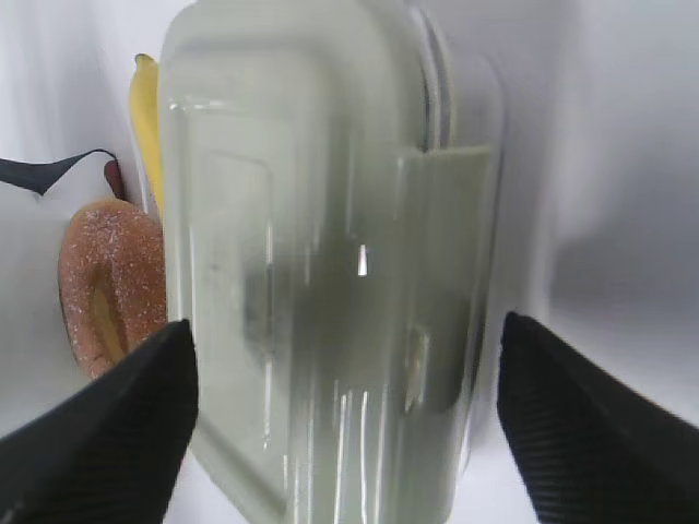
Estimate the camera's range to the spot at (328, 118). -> 101 millimetres
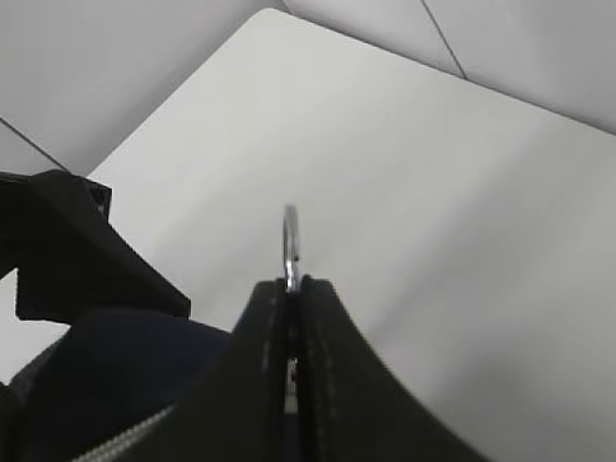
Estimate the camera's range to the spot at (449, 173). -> 452 millimetres
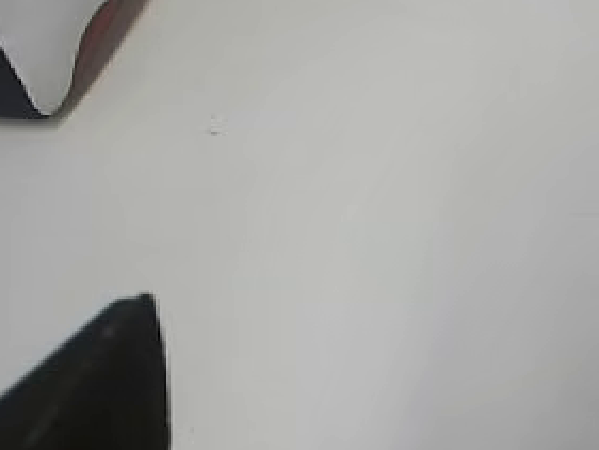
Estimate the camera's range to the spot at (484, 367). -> 361 millimetres
